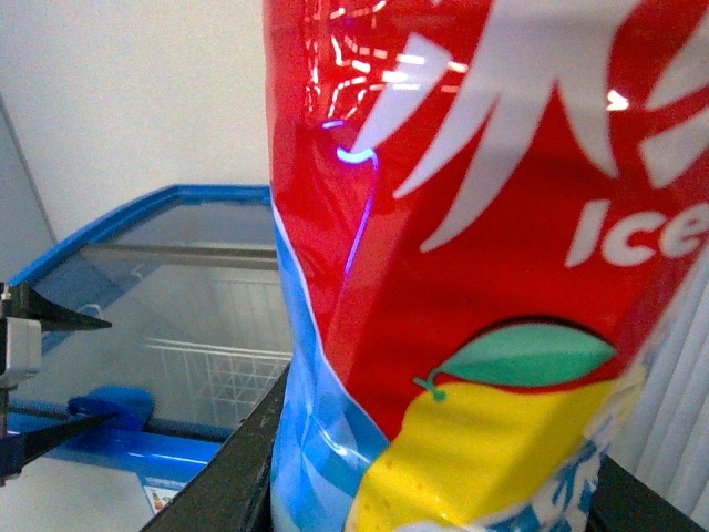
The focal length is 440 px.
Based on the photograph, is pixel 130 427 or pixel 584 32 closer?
pixel 584 32

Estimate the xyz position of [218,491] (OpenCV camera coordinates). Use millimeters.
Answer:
(-19, 31, 62)

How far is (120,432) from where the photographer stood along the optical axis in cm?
41.1

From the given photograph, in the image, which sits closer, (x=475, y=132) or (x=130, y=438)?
(x=475, y=132)

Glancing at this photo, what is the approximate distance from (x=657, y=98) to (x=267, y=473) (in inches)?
2.78

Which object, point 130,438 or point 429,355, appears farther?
point 130,438

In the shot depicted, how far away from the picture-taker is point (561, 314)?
0.179 ft

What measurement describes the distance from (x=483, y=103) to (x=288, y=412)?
0.057m

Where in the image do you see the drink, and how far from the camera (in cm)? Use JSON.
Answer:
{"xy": [465, 255], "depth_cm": 5.4}

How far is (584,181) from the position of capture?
5.1cm

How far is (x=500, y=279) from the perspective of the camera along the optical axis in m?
0.054

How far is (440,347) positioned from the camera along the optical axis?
2.23 inches

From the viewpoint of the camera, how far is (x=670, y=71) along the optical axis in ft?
0.159

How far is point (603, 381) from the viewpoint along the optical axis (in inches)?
2.25

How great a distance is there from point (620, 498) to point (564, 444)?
1.2 cm

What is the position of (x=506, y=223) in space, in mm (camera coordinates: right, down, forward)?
(18, -6, 52)

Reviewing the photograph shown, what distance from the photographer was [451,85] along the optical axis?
50 mm

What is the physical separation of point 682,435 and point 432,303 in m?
0.658
